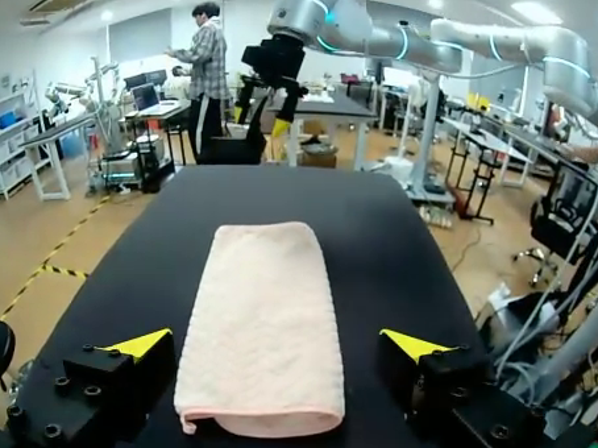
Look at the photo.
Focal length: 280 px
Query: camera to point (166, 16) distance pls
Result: It's roughly 335 centimetres from the lens.
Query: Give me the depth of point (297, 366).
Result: Roughly 28 centimetres from the viewpoint.
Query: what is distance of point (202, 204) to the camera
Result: Estimated at 62 centimetres.
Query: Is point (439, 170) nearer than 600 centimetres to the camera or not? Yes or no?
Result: yes
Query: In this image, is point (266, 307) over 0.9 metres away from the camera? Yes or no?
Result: no
